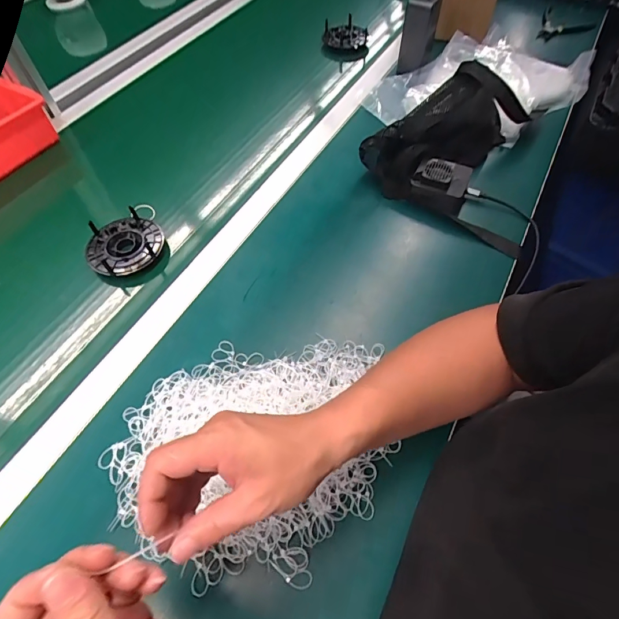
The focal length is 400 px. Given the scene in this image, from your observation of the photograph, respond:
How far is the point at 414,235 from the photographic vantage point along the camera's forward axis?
0.583 meters

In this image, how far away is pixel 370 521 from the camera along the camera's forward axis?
379mm

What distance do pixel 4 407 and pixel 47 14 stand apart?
3.189 feet

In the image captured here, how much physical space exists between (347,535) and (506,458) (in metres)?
0.179

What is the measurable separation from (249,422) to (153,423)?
0.197 meters

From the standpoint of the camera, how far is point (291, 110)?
2.466ft

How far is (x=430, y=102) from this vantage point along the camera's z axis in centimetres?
65.0

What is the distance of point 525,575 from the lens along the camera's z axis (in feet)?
0.735

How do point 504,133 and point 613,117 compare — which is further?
point 613,117

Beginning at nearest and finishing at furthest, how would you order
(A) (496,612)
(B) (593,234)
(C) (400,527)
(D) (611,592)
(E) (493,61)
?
(D) (611,592), (A) (496,612), (C) (400,527), (E) (493,61), (B) (593,234)

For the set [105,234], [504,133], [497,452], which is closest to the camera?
[497,452]

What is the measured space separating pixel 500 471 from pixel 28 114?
78.8 centimetres

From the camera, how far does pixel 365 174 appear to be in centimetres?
59.5

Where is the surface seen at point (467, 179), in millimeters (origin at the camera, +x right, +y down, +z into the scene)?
(238, -196, 595)

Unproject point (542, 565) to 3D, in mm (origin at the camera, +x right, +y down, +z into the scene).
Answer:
(127, 140, 216)

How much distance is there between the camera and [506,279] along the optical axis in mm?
543

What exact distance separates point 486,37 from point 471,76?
0.288 metres

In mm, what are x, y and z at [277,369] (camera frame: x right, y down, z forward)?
(-36, 67, 443)

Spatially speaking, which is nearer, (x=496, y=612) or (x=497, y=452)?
(x=496, y=612)

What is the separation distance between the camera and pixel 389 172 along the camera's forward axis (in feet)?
1.976

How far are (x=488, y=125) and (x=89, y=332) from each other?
2.182ft

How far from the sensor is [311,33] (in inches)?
29.71

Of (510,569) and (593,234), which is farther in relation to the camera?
(593,234)
